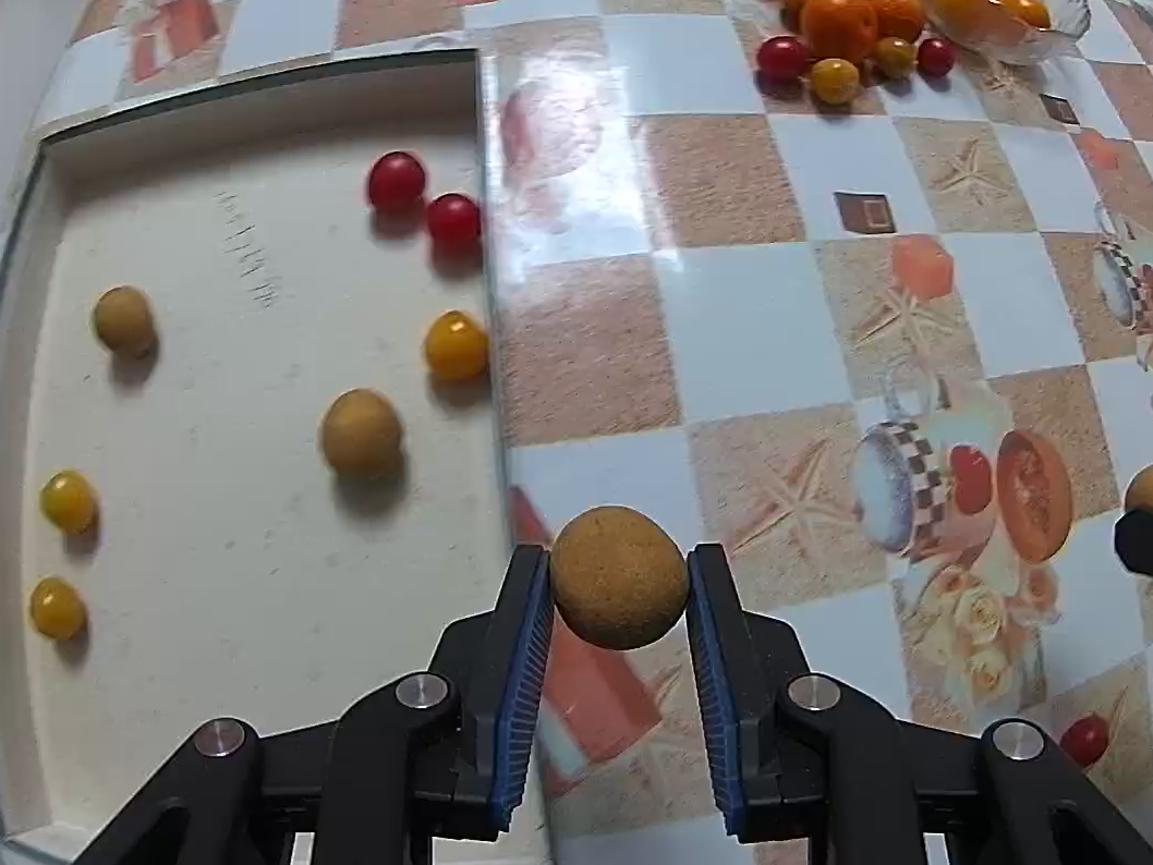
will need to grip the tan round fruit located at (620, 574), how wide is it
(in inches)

0.9in, roughly.

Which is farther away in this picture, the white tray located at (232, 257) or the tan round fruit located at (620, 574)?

Looks like the white tray.

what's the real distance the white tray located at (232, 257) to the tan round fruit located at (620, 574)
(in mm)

Best guess: 207mm.

